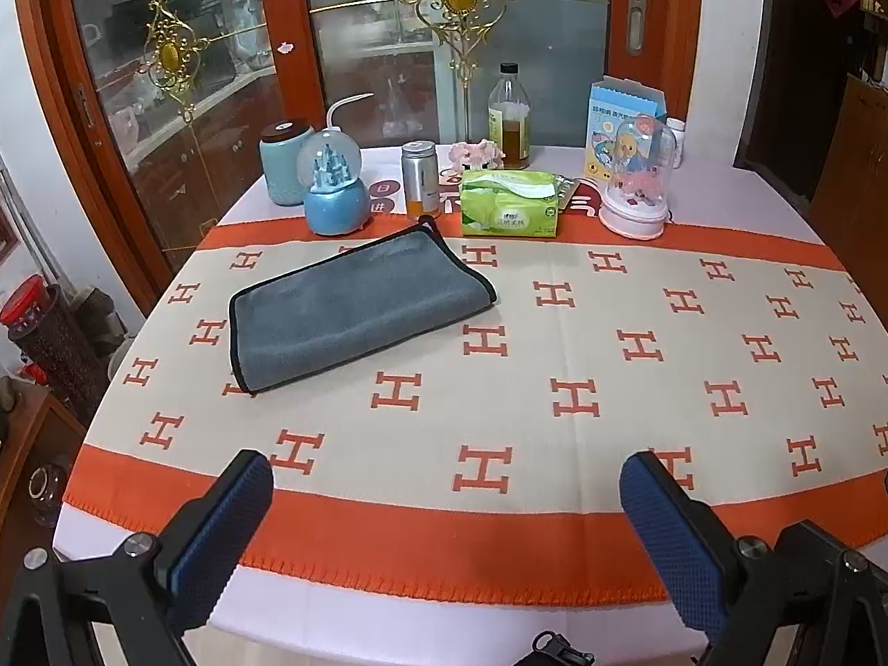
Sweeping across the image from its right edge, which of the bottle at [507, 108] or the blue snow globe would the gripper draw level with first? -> the bottle
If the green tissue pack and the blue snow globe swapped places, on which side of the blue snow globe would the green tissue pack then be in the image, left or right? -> left
